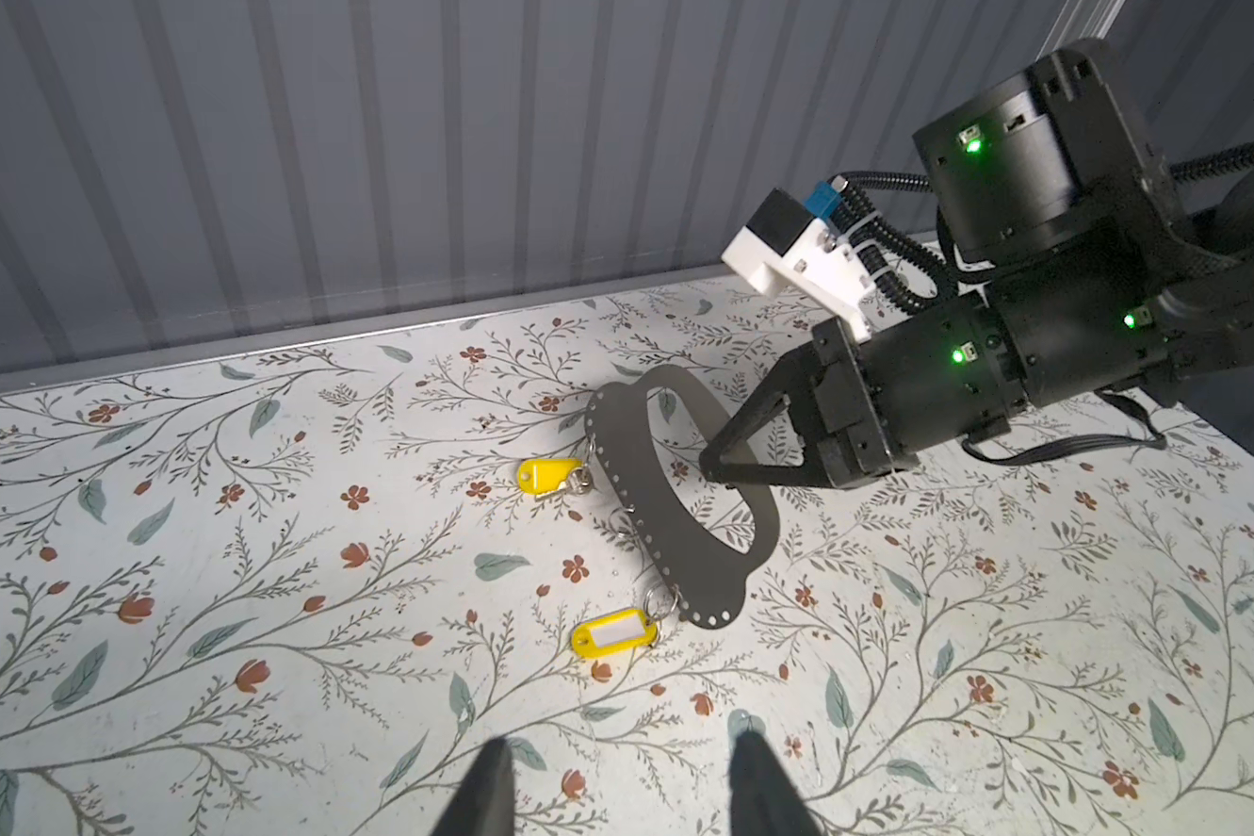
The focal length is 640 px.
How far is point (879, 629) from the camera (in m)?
0.386
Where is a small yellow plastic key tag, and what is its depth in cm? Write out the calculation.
Pixel: (622, 631)
Edges: (571, 644), (655, 623)
Size in pixels = sqrt((655 - 571)^2 + (644 - 623)^2) = 87 px
Real size ≈ 4.9 cm
Distance from the camera = focal length * real size / size in pixels = 640 * 4.9 / 87 = 36.0 cm
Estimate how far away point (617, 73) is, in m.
0.499
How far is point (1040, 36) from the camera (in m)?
0.673
